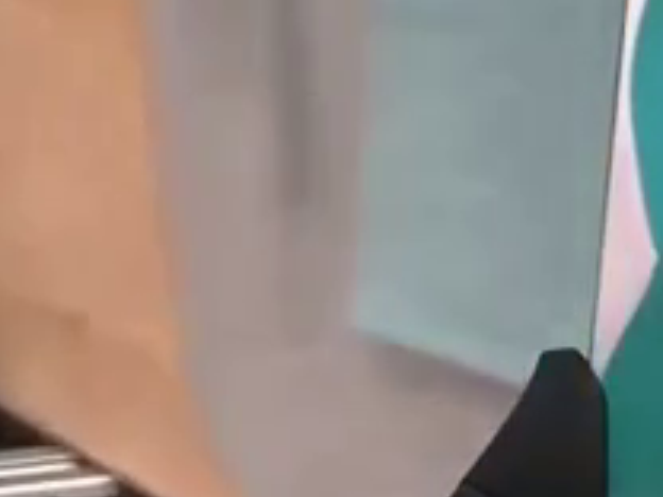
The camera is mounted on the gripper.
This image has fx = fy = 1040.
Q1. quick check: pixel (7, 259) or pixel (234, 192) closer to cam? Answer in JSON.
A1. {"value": "pixel (234, 192)"}

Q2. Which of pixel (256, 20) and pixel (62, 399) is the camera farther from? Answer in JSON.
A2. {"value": "pixel (62, 399)"}

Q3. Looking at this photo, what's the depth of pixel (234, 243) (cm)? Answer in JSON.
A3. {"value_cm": 20.5}

